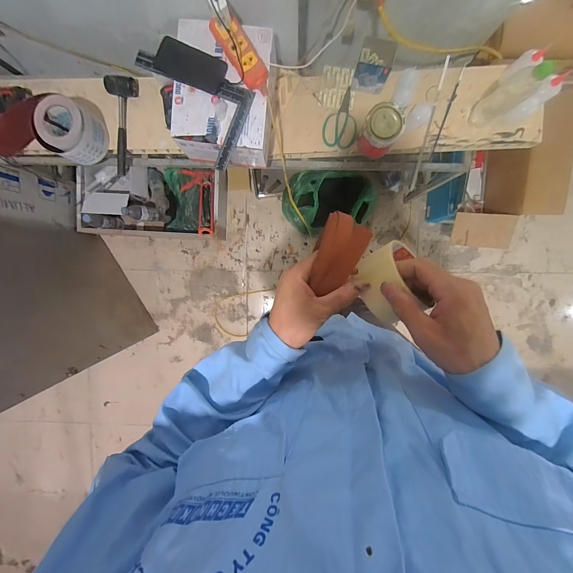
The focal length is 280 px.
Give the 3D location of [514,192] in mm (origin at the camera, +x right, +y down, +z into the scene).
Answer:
(873, -360, 1078)

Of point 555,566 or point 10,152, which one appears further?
point 10,152

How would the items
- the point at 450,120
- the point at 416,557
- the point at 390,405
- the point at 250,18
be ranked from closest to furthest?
the point at 416,557, the point at 390,405, the point at 250,18, the point at 450,120

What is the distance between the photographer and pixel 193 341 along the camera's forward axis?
1.39 m

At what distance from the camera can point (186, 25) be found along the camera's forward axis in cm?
66.3

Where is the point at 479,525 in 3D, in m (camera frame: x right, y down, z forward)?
(0.121, 0.150, 0.177)

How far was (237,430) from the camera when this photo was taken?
27.0 centimetres

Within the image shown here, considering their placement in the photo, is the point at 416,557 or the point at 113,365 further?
the point at 113,365

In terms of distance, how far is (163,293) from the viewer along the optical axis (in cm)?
137.0

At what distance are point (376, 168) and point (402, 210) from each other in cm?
50.6

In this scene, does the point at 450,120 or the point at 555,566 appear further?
the point at 450,120

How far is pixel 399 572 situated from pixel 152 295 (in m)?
1.42

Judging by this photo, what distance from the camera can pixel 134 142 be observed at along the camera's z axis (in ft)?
2.81

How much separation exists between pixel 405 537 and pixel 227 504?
0.12 metres

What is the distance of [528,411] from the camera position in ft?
0.80

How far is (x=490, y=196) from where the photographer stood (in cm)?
121.9

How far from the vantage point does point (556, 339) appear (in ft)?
4.26

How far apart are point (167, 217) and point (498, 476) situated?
135.6 centimetres

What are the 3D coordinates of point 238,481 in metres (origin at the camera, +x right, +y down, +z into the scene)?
(-0.038, 0.153, 0.221)

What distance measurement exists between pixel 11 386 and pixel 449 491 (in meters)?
0.95

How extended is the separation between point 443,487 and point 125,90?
108.4 centimetres

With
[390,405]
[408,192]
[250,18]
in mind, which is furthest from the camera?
[408,192]

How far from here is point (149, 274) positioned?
4.497 feet
